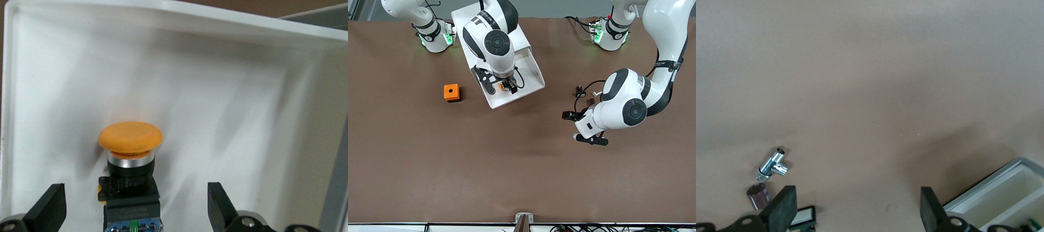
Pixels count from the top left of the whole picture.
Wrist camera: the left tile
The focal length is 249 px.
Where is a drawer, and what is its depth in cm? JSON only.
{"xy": [43, 70], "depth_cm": 15.0}
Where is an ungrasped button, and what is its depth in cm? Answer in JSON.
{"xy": [130, 160], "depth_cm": 14.2}
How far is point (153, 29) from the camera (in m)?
0.15
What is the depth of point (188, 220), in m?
0.19
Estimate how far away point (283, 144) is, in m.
0.18
